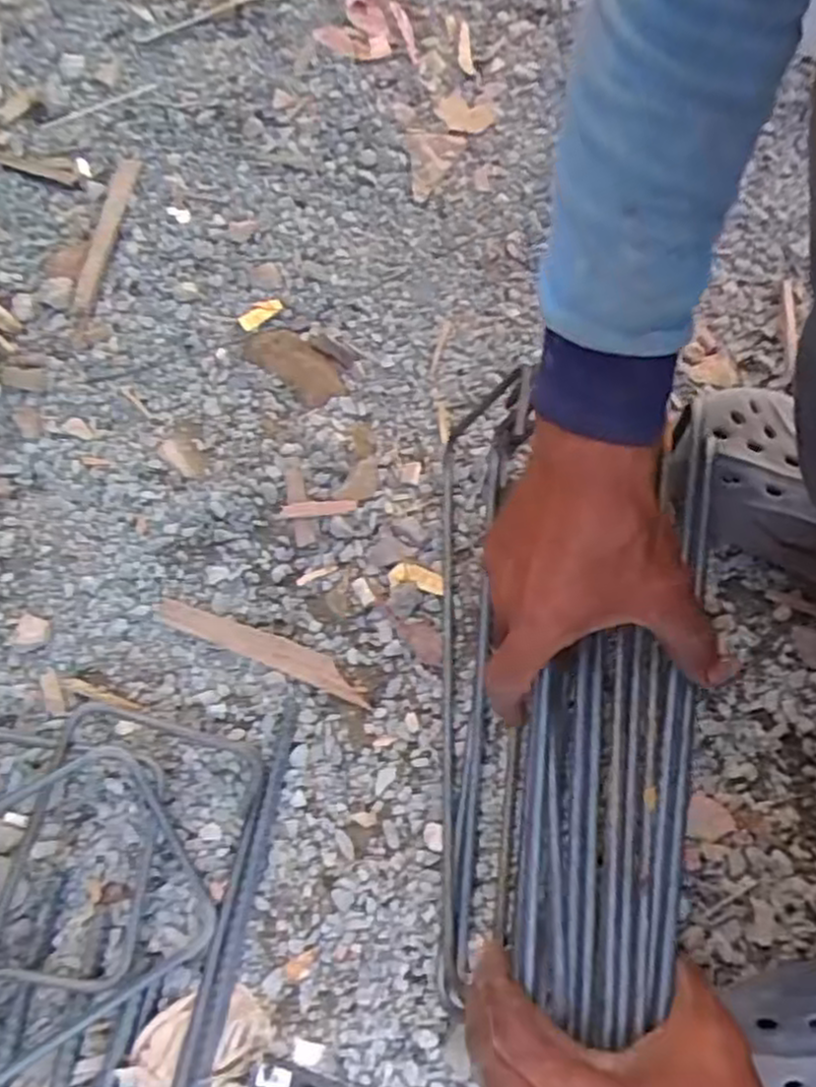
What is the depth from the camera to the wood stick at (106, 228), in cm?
64.2
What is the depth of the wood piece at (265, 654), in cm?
51.8
